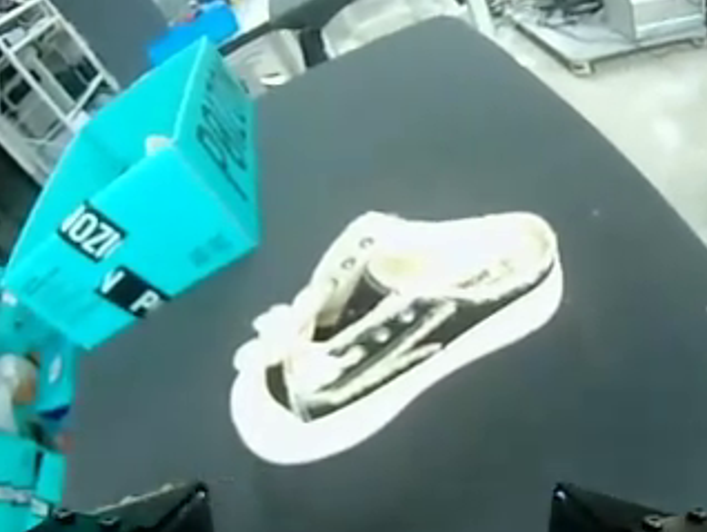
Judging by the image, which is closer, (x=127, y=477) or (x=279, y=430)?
(x=279, y=430)

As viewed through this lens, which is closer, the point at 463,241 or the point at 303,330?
the point at 303,330

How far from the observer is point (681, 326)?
26.4cm

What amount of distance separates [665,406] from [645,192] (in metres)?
0.193

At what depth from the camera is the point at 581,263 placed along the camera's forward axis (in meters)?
0.329

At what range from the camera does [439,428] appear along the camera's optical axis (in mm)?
298

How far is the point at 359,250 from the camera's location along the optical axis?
301mm

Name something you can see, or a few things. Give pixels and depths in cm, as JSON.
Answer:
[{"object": "shoe", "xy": [399, 328], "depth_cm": 26.2}, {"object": "shoebox", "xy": [154, 208], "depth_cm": 43.7}]

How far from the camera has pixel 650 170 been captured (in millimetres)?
1240

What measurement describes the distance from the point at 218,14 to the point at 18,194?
305.6cm

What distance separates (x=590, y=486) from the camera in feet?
0.757

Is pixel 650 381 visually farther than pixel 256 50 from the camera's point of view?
No

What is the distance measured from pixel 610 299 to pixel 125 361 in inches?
19.54

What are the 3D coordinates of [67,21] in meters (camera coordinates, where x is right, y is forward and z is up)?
(-1.096, 1.388, 0.981)

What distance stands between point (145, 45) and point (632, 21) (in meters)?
1.922

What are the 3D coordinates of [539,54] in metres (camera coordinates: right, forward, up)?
(0.812, 1.863, 0.983)

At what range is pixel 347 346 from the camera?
0.861 feet

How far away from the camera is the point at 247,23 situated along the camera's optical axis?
136.2cm
